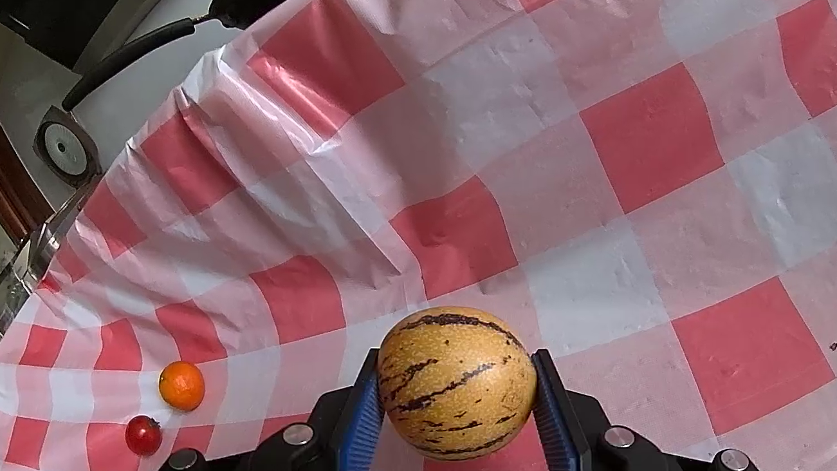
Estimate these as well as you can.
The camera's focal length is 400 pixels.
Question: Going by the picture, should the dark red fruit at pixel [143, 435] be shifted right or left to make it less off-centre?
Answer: right

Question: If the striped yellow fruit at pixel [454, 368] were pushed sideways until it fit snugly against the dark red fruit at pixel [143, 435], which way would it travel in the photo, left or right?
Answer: left

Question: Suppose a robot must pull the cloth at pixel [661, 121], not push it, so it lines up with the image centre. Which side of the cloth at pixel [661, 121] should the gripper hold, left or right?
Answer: left

